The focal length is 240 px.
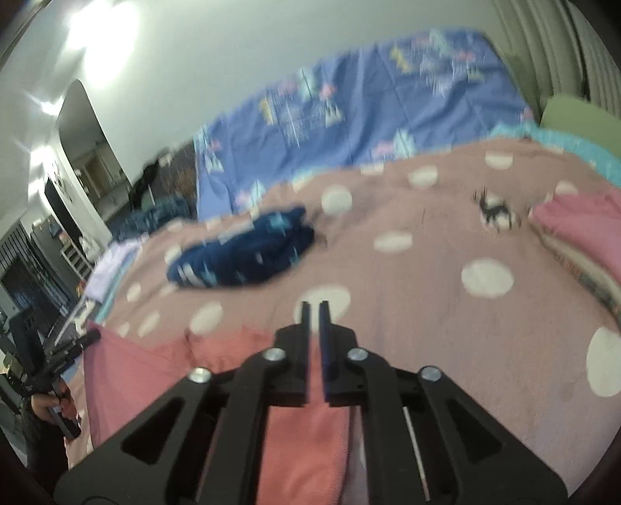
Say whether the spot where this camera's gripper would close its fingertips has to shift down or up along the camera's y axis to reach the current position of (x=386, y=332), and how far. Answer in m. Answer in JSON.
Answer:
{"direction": "down", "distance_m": 0.044}

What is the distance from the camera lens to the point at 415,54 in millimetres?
632

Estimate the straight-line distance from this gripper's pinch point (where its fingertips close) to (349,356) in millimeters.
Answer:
52

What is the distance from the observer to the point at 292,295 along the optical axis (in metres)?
0.312

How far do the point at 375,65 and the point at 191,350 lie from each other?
40.67 inches

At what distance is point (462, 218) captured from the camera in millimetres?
359

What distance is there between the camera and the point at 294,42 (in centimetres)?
79.3

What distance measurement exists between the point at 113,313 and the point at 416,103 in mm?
1282

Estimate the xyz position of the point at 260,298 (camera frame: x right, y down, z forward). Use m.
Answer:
(-0.075, 0.075, 0.341)

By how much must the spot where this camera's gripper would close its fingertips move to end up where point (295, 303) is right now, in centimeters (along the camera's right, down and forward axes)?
(-2.1, 3.5, 16.6)

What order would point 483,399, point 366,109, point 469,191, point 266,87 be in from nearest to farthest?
point 483,399 → point 469,191 → point 366,109 → point 266,87

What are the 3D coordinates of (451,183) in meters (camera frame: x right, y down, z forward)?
(0.283, -0.128, 0.410)

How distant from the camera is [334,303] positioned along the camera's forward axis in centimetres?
27.1

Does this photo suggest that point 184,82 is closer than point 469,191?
No

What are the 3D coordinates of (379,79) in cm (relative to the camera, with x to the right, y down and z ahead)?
(25.6, -62.8, 71.3)

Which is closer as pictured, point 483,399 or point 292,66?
point 483,399

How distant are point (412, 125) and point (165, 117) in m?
1.402

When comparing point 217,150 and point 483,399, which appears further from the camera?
point 217,150

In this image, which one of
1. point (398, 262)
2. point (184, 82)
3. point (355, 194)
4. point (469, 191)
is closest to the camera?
point (398, 262)

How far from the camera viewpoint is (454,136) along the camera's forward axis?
0.635 meters

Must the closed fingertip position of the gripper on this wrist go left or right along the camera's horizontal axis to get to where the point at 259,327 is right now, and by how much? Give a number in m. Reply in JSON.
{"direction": "left", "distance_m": 0.067}

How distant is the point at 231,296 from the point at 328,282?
0.180 meters

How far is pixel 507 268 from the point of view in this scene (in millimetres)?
213

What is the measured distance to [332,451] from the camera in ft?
0.435

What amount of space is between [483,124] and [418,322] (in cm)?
78.6

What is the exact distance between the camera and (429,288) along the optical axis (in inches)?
9.26

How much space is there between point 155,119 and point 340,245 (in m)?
1.529
